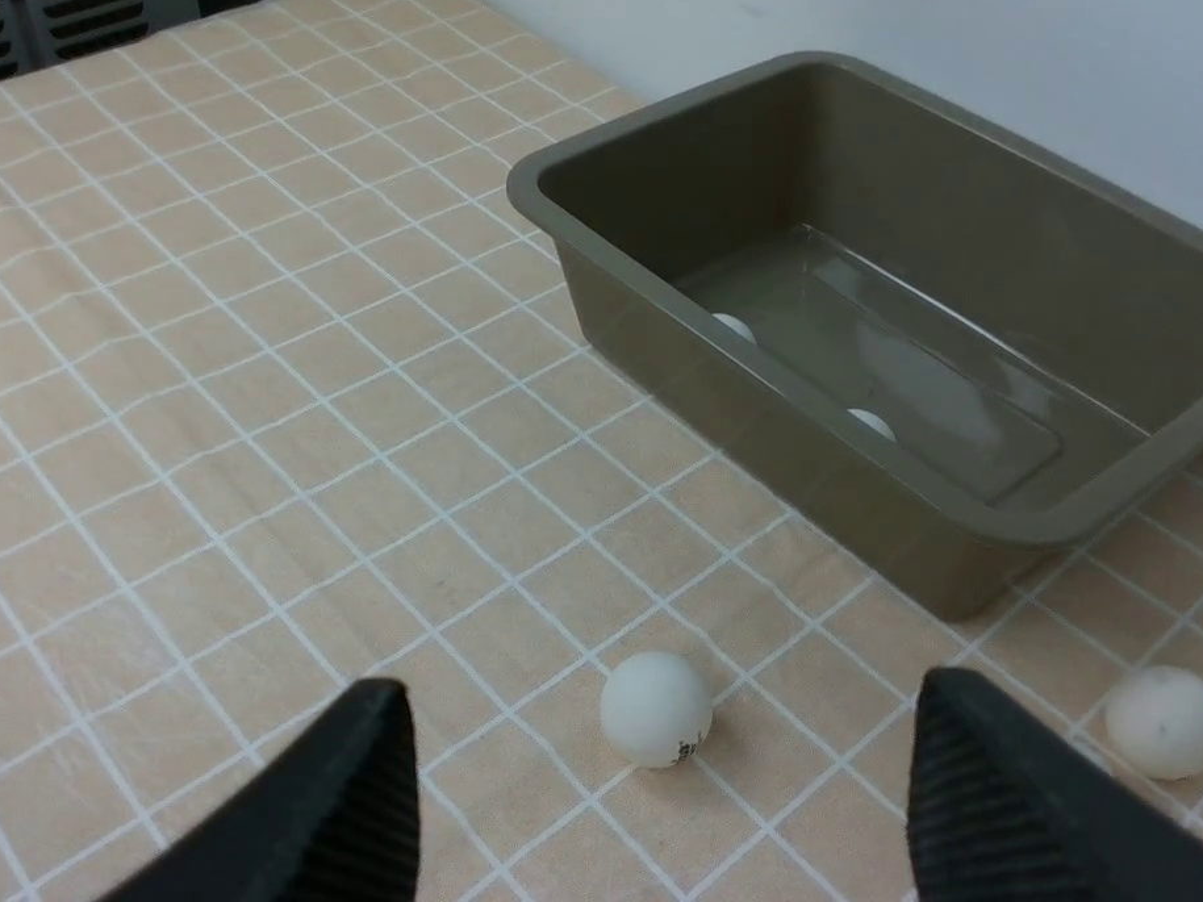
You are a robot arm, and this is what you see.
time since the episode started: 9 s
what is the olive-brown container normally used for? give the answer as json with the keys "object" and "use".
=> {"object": "bin", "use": "holding or storing things"}
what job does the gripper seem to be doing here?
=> probably putting white balls in a bin
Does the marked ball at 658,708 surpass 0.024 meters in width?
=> Yes.
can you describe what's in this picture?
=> a deep olive-brown bin sits on a tan surface with a white grid pattern. there are a couple of round white objects outside the bin and two more partly visible inside it. two dark, blurry gripper fingers reach in from the bottom edge.
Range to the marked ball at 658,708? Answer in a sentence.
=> The depth at the marked ball at 658,708 is 0.407 meters.
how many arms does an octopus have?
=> eight
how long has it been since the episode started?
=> 9 s
